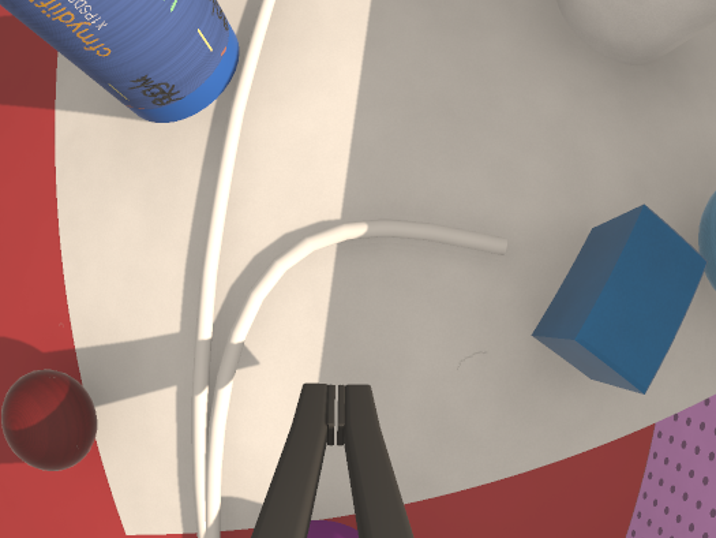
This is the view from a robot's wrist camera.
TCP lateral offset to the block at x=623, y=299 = right by 0.084 metres
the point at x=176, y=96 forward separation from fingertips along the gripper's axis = 0.080 metres
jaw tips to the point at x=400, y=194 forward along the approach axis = 0.064 metres
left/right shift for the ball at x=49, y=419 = left by 0.106 metres
